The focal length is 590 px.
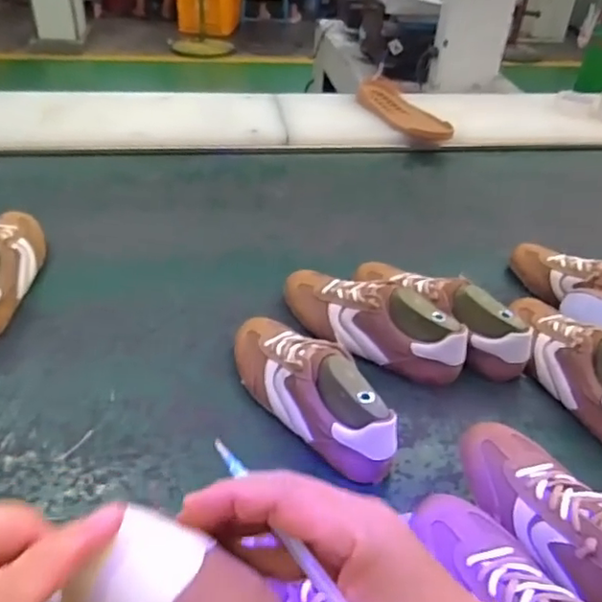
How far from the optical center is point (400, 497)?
613mm

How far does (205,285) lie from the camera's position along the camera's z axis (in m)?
0.856

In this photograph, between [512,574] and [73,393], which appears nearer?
[512,574]

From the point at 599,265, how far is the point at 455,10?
2.809 ft

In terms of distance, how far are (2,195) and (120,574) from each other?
98.8 cm

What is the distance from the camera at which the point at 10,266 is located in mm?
791

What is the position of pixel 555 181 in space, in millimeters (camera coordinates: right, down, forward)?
(460, -216, 1069)

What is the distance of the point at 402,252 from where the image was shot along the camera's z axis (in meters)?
1.047

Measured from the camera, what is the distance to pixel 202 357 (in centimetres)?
73.9

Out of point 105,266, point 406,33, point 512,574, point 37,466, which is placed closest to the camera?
point 512,574

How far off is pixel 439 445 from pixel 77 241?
25.04 inches

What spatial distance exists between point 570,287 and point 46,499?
73.3cm

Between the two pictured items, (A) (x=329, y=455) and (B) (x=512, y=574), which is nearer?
(B) (x=512, y=574)

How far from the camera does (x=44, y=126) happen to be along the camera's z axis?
1227mm

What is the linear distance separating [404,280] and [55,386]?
1.543 feet

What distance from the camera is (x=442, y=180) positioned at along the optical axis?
1.191 metres

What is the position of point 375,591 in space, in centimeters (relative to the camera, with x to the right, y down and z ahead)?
(2.9, 11.5, 23.4)

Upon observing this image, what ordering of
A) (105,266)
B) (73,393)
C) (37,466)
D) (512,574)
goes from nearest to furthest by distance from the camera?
(512,574), (37,466), (73,393), (105,266)

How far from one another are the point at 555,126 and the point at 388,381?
2.998 feet

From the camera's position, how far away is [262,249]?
0.960 metres

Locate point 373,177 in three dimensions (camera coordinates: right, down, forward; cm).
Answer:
(15.1, -25.6, 123.1)

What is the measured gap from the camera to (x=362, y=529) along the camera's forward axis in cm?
24.3
